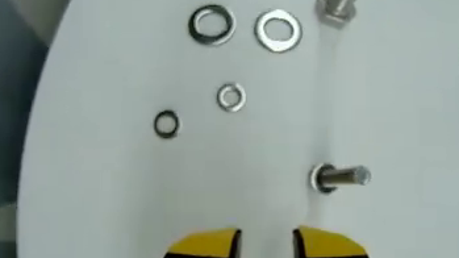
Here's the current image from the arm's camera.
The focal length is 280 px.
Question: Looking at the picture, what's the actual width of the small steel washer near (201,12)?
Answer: 3.4 cm.

